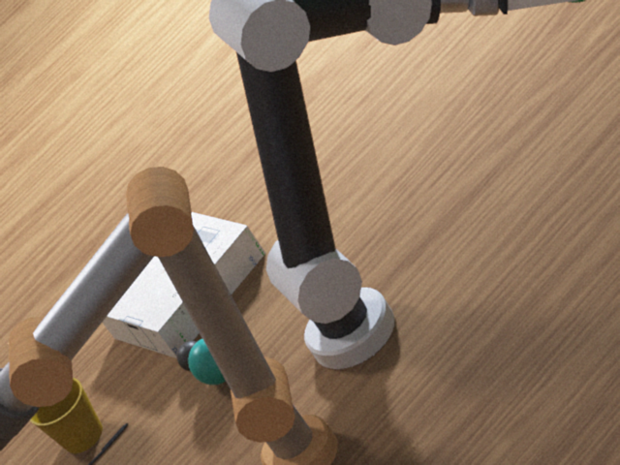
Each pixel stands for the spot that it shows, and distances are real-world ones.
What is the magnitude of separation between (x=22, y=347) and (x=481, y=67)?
0.980 m

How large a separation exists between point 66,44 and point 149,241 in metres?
1.447

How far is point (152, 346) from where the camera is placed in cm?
318.7

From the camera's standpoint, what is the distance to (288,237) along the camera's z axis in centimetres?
287.3

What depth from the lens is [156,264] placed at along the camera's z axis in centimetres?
324.5

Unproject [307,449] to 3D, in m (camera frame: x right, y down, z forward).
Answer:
(-0.003, 0.276, 2.833)

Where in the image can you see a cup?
(71, 420)

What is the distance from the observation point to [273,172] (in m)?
2.825

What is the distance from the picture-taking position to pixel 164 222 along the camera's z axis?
8.473 ft

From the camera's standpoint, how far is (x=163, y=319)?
3.141 meters

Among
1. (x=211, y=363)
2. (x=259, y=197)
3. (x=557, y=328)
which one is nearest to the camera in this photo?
(x=557, y=328)

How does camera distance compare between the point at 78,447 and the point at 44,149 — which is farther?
the point at 44,149

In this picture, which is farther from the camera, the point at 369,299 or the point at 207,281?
the point at 369,299

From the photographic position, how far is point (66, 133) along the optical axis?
147.90 inches

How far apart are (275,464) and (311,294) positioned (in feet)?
0.737

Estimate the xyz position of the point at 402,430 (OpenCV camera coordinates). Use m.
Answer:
(0.117, 0.251, 2.828)

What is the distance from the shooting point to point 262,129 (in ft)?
9.172

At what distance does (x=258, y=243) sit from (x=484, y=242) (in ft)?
1.228
